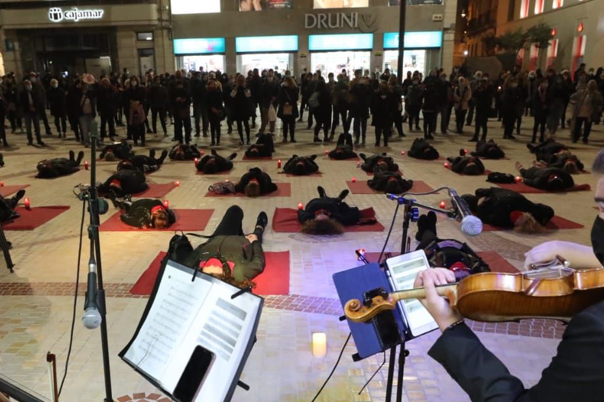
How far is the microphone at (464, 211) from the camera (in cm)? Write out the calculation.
Edge pixels: (447, 190), (482, 232)
Physical size across the view ≈ 24.8 cm
Size in the image = √((482 - 447)² + (232 - 190)²) = 55 px
Focal length ≈ 580 px
Distance = focal length · physical size / size in the image = 580 · 24.8 / 55 = 261.5 cm
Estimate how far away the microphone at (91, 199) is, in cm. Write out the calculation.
Edge pixels: (76, 185), (106, 213)
Physical size across the view ≈ 21.1 cm
Size in the image = √((106 - 76)² + (213 - 185)²) = 41 px
Distance = focal length · physical size / size in the image = 580 · 21.1 / 41 = 298.5 cm
